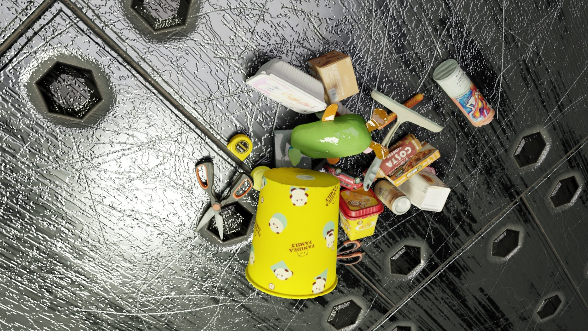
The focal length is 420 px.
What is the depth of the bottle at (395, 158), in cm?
118.2
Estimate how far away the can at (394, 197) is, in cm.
119.8
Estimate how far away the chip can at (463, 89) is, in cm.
116.2
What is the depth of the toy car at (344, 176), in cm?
116.0
